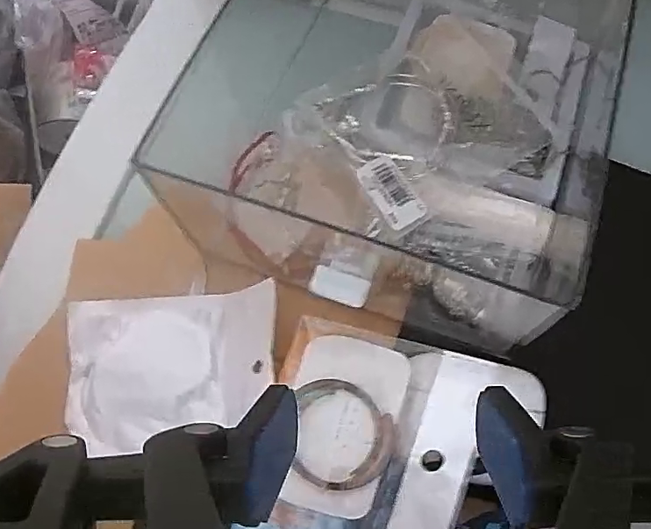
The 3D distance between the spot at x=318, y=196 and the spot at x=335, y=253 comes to 0.06 m.
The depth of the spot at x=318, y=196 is 0.26 m.
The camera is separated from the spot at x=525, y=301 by 0.18 m.
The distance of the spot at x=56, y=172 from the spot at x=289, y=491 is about 0.19 m.
